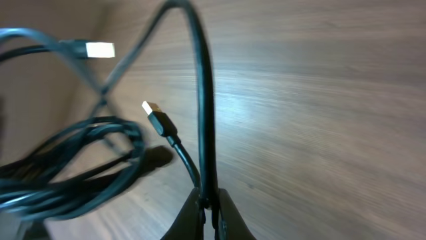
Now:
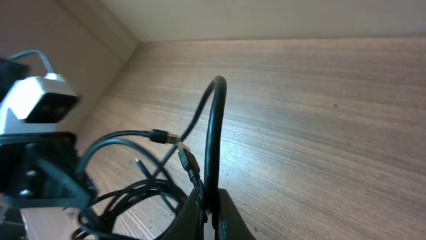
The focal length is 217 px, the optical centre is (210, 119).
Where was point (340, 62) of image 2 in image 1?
out of view
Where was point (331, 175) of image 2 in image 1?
[330, 110]
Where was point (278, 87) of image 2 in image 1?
[258, 17]
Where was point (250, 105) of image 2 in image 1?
[229, 47]
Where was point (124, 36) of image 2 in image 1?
out of view
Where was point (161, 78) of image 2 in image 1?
[132, 39]
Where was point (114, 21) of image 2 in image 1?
out of view
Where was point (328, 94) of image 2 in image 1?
[319, 11]
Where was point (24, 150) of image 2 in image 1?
moved
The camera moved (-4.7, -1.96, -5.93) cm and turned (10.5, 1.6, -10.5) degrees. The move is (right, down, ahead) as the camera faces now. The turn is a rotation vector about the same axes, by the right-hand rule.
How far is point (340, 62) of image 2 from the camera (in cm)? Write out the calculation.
Match in image 1: out of view, so can't triangulate
Depth ≈ 40.8 cm
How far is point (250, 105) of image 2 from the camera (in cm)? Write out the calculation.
Match in image 1: (229, 47)
Lens distortion: small
With the camera's turn undone = (229, 47) rotated by (-10.5, -1.6, 10.5) degrees = (231, 93)
Disparity in x = 231 - 250 = -19 px
Pixels from centre = 231 - 210 = 21 px
Depth = (focal length * move right - pixels from centre * move ahead) / disparity = (217 * (-4.7) - 21 * (-5.93)) / (-19) = (-1019.9 - (-124.53)) / (-19) = -895.37 / (-19) = 47.1 cm
